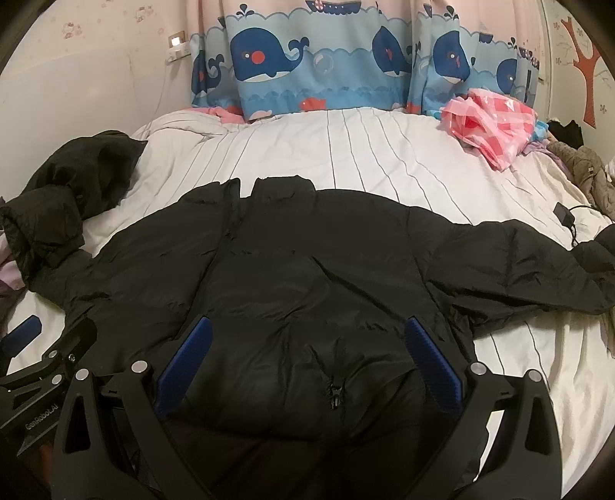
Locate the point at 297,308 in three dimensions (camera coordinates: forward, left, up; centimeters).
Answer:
(20.9, 0.8, -5.3)

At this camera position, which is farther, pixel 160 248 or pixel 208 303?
pixel 160 248

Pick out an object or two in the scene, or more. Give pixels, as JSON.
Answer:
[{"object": "pink checked cloth", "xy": [492, 123]}]

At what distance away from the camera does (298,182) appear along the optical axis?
1.282ft

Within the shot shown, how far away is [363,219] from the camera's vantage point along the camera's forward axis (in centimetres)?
29.9

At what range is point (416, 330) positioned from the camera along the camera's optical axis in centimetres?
9.5

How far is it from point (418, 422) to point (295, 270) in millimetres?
181

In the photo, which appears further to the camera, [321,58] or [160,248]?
[321,58]

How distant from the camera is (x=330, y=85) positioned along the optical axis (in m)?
0.69

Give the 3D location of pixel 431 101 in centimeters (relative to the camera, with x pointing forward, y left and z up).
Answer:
(60.4, -42.8, 50.7)

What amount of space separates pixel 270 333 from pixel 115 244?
32.6cm

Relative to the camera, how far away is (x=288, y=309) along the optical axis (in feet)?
0.68

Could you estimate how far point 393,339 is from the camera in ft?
0.53

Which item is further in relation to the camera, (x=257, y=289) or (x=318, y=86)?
(x=318, y=86)

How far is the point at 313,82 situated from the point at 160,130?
55.0 cm

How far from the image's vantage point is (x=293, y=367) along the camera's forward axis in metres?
0.15

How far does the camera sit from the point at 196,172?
1.827ft

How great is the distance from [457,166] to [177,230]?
55.6 centimetres
